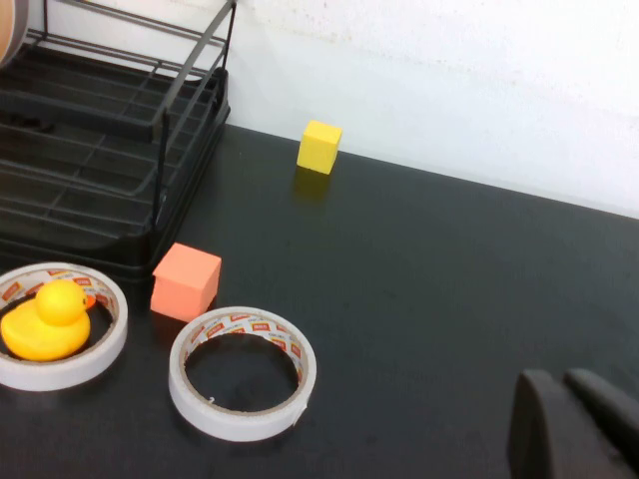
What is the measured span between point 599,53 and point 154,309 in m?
0.50

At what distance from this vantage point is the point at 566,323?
530 mm

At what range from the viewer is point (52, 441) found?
352 millimetres

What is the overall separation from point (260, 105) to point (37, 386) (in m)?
0.41

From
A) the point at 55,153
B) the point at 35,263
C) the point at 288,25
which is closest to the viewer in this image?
the point at 35,263

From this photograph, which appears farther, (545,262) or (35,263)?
(545,262)

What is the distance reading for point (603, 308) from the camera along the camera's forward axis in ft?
1.83

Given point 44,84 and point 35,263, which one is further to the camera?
point 44,84

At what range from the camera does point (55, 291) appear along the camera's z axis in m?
0.38

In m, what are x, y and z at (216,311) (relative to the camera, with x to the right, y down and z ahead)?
(-0.071, 0.041, 0.425)

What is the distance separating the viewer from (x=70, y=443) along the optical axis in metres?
0.35

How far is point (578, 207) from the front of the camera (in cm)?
68.3

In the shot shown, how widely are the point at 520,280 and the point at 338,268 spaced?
0.17m

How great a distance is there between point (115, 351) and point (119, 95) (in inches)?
13.06

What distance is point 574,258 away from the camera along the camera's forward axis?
0.60m

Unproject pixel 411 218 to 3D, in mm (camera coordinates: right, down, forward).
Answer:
(93, -35, 597)

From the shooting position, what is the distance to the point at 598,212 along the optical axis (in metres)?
0.68

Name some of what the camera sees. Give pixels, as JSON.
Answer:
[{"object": "rack", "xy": [191, 80]}]
